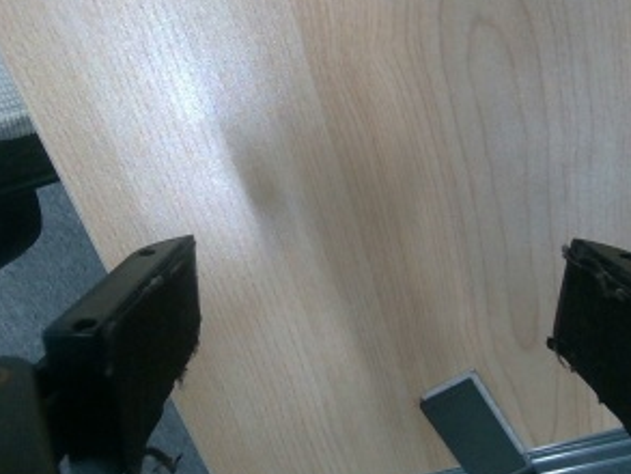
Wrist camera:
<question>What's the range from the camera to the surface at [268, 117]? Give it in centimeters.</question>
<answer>13.2 cm</answer>
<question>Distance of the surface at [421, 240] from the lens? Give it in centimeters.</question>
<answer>14.2 cm</answer>
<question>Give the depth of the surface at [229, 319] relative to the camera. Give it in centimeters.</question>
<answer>15.3 cm</answer>
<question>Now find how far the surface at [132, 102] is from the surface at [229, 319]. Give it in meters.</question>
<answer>0.072 m</answer>
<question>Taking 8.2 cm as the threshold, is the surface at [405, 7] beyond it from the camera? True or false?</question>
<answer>True</answer>
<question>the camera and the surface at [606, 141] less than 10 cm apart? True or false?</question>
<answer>False</answer>
